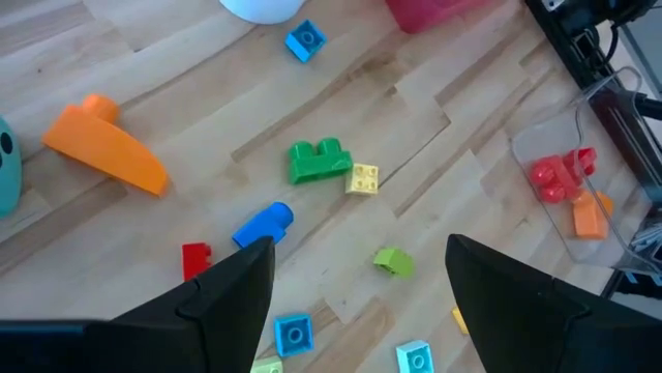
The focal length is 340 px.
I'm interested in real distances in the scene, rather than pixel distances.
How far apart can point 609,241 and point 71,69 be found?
2.368 ft

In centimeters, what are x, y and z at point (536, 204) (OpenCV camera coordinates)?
(30.1, 2.2, 49.4)

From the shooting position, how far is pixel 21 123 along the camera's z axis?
286mm

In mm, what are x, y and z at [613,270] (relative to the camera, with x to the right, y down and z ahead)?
(452, 130, 534)

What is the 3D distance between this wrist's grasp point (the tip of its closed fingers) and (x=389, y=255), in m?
0.263

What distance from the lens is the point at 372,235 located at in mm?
390

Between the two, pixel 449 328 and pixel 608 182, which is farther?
pixel 608 182

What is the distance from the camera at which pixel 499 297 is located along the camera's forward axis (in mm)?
78

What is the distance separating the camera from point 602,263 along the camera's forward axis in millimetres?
516

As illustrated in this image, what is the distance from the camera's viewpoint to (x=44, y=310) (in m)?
0.273

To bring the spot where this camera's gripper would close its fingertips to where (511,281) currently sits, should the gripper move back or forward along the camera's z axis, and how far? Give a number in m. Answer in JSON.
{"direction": "back", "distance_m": 0.036}

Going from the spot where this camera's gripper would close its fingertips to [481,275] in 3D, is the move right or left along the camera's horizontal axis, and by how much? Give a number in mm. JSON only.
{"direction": "right", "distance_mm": 28}

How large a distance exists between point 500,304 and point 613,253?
1.863 ft

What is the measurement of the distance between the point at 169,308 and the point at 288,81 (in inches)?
13.79

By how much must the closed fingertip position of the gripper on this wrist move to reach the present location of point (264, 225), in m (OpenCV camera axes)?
(-0.075, 0.014, 0.206)

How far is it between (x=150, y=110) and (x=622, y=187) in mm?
727

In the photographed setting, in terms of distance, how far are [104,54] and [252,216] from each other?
8.20 inches

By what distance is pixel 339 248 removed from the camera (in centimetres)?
37.3

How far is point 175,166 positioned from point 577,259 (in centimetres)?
57.4

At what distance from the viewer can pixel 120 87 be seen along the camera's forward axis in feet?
1.041

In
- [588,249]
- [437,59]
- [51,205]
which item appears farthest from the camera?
[588,249]

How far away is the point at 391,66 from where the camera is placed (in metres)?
0.435

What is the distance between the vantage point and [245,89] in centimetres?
36.0

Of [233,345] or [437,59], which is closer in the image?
[233,345]

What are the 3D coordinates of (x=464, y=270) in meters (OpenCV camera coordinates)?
(0.037, 0.023, 0.094)

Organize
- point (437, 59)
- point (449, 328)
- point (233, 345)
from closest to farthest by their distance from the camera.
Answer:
point (233, 345), point (449, 328), point (437, 59)
